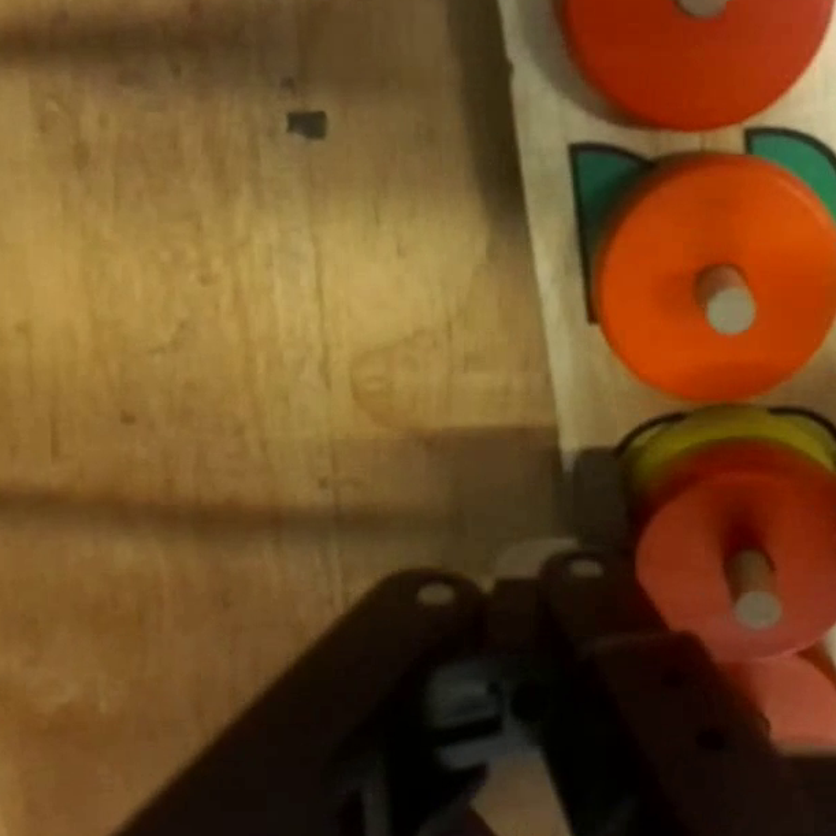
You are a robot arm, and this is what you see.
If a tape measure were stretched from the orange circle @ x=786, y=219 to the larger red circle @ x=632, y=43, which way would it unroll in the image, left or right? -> left
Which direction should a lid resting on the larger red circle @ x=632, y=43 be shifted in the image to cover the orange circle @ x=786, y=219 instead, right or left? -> right
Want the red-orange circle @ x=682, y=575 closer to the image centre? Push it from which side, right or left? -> right
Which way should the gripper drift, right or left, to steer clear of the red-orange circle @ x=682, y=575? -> left
